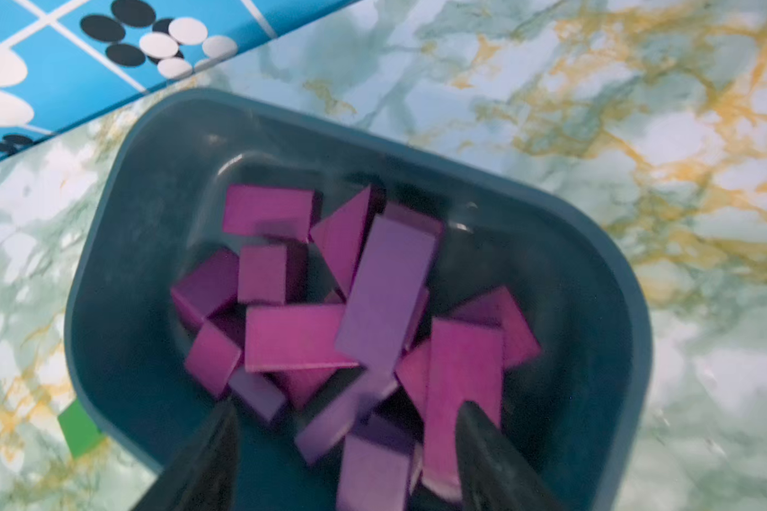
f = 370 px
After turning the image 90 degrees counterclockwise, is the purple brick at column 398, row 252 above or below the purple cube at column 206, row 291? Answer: Above
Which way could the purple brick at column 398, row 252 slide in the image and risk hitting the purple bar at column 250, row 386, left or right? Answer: Left
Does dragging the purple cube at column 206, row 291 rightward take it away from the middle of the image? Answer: No
